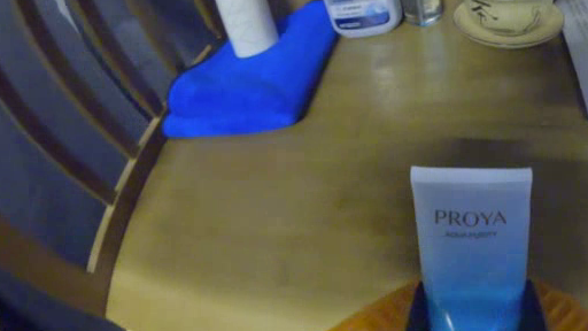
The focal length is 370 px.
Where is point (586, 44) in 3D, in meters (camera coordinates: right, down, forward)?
(0.177, -0.092, 0.168)

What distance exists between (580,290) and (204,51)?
389 millimetres

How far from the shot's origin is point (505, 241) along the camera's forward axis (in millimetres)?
102

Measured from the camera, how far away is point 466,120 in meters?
0.208

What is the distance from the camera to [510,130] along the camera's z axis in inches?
7.47

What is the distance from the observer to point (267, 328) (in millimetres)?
187

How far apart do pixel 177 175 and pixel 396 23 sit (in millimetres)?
236

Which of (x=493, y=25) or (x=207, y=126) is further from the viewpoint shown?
(x=207, y=126)

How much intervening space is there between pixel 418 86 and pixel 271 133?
115mm

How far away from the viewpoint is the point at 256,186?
25.1 centimetres

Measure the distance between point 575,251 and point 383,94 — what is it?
17.5 centimetres

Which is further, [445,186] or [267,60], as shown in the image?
[267,60]

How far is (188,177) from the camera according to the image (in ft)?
0.946

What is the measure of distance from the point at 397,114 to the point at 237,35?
0.185 meters

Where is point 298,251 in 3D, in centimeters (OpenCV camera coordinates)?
(-0.1, 5.4, 20.7)

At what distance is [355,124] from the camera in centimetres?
24.7

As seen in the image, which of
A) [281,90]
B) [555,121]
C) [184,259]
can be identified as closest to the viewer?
[555,121]

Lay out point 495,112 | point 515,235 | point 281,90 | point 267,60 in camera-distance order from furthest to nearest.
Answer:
point 267,60 > point 281,90 > point 495,112 > point 515,235

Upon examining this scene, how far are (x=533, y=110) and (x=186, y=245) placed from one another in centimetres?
25.5

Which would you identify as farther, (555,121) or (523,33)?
(523,33)

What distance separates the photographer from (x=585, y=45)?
0.556 feet

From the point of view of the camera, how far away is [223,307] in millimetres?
208

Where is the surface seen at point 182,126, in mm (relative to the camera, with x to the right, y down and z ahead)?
(-103, -34, 314)
